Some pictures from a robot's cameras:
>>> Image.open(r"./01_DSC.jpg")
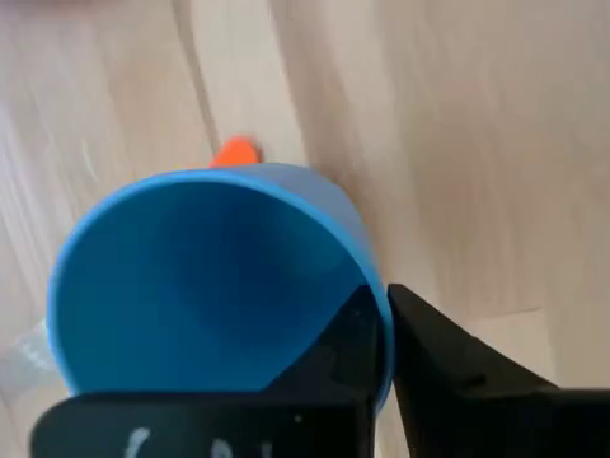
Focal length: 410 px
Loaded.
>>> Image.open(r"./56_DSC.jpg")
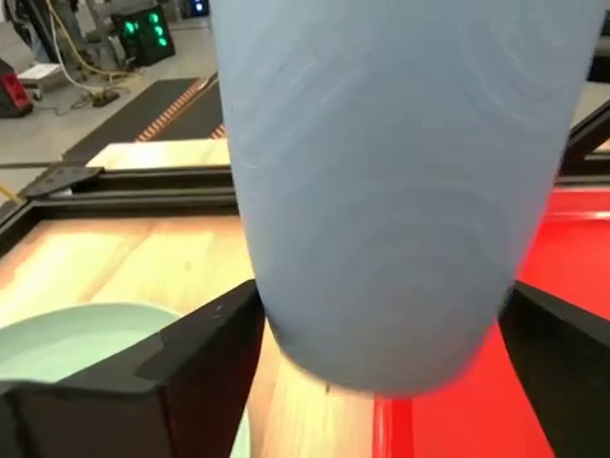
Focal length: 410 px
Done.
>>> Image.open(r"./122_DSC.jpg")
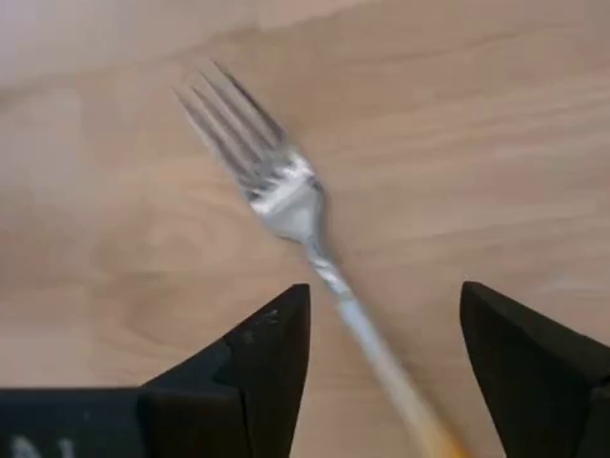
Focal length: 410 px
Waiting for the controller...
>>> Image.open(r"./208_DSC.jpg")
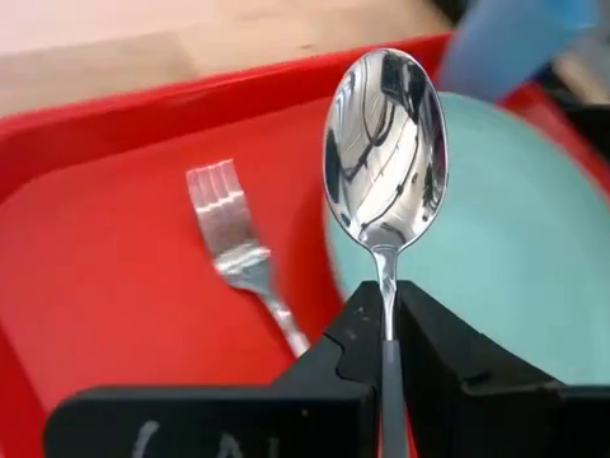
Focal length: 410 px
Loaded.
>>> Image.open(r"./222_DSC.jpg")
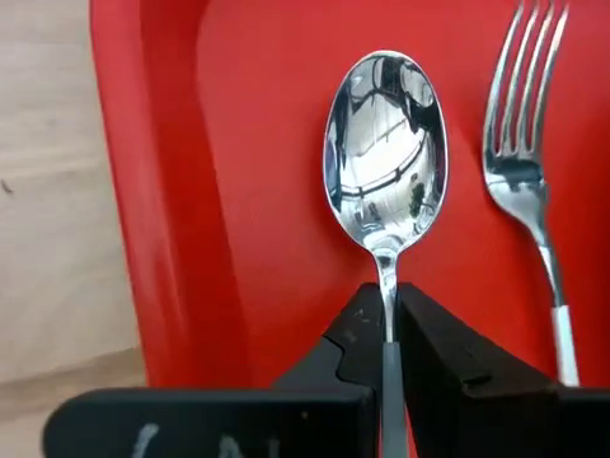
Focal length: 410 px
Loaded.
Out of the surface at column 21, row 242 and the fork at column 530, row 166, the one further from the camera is the fork at column 530, row 166.
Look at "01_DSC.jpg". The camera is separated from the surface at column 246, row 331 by 6 inches.
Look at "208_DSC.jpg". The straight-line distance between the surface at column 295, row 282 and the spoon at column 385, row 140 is 5 inches.
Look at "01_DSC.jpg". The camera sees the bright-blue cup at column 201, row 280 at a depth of 6 inches.
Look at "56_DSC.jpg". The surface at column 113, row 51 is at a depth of 172 inches.
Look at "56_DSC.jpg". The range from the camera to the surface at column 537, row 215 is 3 inches.
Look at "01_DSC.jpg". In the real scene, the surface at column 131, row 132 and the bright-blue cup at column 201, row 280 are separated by 5 inches, point to point.
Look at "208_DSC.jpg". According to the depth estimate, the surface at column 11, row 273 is 7 inches from the camera.
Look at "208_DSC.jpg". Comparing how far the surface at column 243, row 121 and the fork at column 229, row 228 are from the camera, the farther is the surface at column 243, row 121.
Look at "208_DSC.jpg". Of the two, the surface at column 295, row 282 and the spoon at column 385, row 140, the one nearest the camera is the spoon at column 385, row 140.
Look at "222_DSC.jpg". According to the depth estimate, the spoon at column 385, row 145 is 4 inches from the camera.
